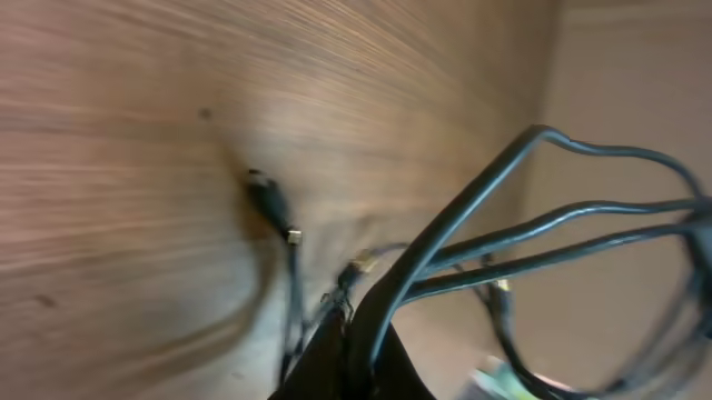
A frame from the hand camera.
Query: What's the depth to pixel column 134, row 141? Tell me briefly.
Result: From the viewpoint of this photo, pixel column 134, row 141 is 16 centimetres away.
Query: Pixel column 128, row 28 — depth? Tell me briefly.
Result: Looking through the camera, pixel column 128, row 28 is about 15 centimetres away.
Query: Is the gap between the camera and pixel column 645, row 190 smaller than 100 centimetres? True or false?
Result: True.
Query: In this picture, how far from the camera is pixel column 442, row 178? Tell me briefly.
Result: Looking through the camera, pixel column 442, row 178 is about 43 centimetres away.
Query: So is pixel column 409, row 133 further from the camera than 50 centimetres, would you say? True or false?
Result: False.
